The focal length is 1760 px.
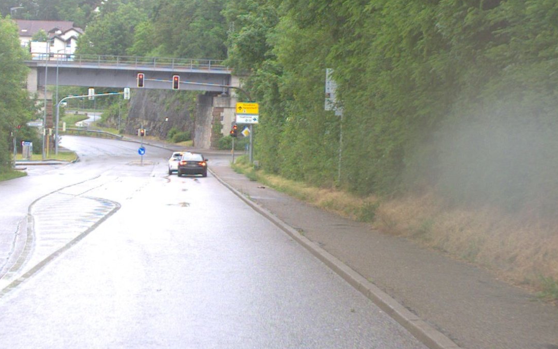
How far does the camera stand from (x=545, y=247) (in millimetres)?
22614

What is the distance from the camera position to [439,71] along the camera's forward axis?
3531 cm

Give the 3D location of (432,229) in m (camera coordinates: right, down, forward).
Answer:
(2.82, 1.01, 32.52)

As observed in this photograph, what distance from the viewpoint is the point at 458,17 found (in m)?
32.3

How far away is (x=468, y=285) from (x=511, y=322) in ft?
13.6

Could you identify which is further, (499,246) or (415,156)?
(415,156)

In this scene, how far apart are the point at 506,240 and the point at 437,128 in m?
12.0

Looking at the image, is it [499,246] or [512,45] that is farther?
[512,45]

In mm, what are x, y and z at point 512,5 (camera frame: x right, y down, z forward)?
(4120, -2955, 31251)

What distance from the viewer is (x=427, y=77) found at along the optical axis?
3719 centimetres

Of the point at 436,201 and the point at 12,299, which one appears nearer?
the point at 12,299

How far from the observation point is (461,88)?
3537cm

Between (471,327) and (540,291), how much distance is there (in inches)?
195

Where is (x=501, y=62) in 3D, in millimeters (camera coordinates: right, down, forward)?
(3708, -1855, 29541)

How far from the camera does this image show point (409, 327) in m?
15.3

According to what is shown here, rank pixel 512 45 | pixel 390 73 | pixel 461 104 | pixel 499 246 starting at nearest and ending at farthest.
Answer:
pixel 499 246 < pixel 512 45 < pixel 461 104 < pixel 390 73

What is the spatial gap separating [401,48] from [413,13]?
5.63 feet

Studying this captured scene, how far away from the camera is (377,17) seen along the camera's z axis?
44611 mm

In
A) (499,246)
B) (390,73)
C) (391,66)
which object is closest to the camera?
(499,246)

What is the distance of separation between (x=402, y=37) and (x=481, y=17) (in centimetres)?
670

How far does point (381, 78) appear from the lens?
4281cm

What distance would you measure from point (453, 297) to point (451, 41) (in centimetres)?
1705

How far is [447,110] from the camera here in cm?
3517
